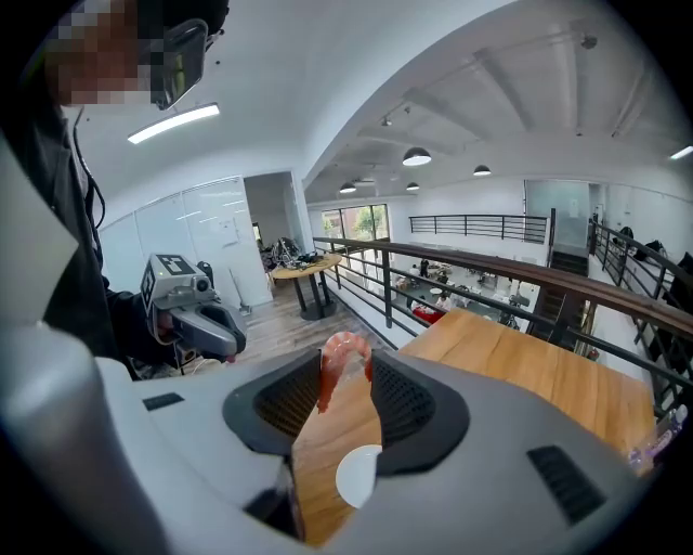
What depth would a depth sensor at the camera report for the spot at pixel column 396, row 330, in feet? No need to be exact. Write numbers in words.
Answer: five feet
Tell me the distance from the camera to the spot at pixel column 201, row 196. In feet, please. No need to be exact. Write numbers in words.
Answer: six feet
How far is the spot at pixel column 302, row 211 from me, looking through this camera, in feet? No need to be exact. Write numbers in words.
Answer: eight feet
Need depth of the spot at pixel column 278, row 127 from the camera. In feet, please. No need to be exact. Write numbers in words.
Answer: six feet
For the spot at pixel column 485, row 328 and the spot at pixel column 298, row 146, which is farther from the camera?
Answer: the spot at pixel column 298, row 146
